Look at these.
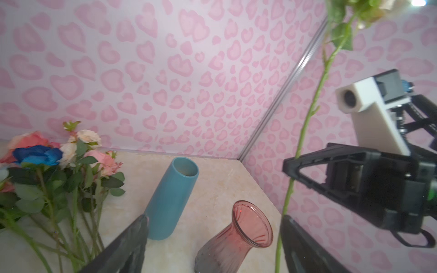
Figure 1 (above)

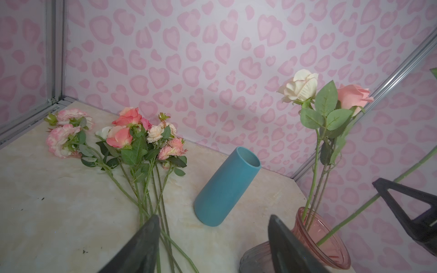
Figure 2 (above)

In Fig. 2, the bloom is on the right.
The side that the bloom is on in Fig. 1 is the left.
